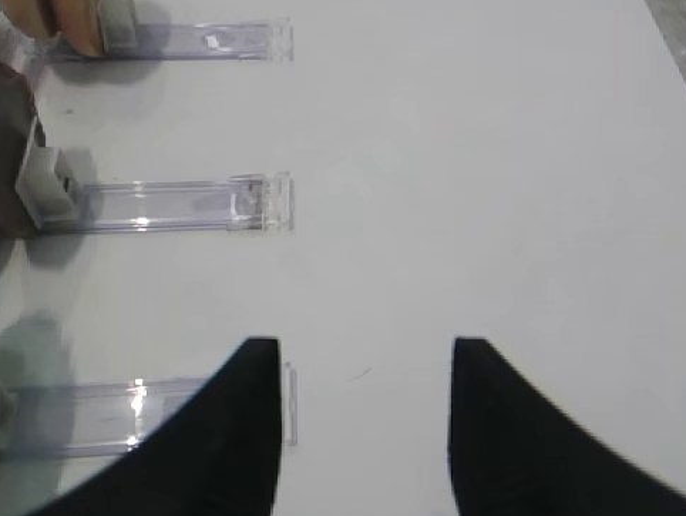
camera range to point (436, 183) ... 40 cm
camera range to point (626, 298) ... 36 cm
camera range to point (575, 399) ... 33 cm
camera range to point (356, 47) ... 48 cm
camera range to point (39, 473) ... 30 cm
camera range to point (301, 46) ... 47 cm
